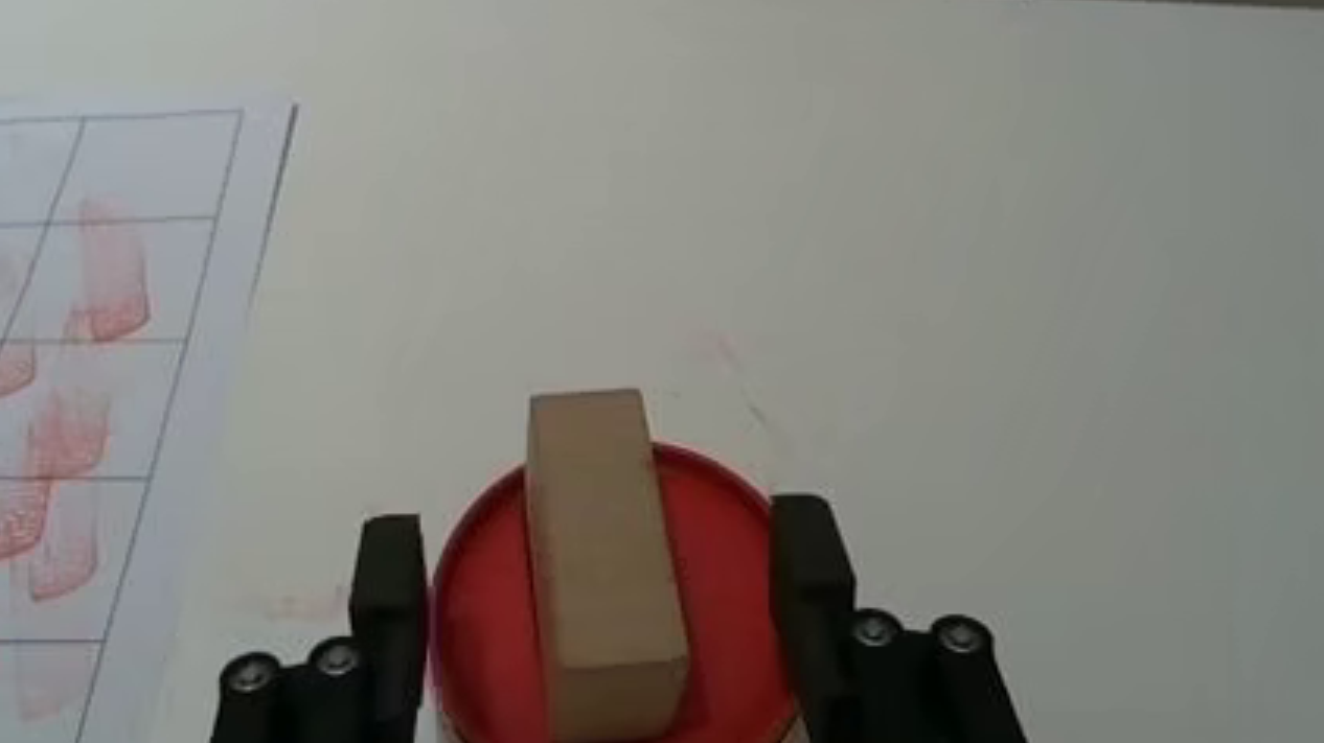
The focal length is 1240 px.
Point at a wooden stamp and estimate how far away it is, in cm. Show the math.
Position in the image: (600, 500)
Endpoints: (536, 575), (673, 560)
Span in pixels = √((673 − 536)² + (575 − 560)²) = 138 px
Physical span ≈ 2.0 cm
Distance = focal length × physical span ÷ span in pixels = 1240 × 2.0 ÷ 138 = 18.0 cm
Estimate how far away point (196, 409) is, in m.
0.259
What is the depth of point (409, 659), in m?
0.154
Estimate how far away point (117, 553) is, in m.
0.239
